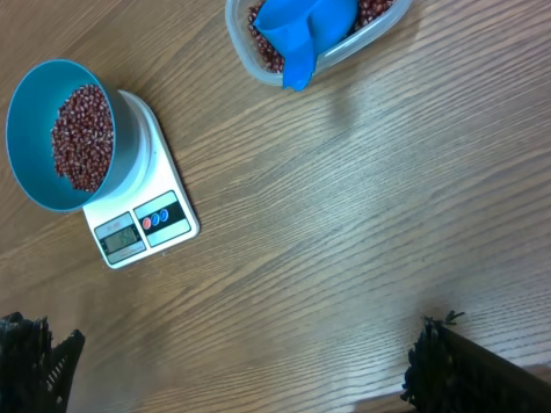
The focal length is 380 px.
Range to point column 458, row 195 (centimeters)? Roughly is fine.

I'd say 38cm.

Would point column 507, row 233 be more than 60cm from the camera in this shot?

no

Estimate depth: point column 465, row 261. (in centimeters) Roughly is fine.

Estimated at 38cm.

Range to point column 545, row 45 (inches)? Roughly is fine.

I'd say 14in.

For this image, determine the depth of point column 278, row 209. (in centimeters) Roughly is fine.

Close to 43cm.

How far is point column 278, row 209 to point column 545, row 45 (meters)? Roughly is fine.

Approximately 0.28m.

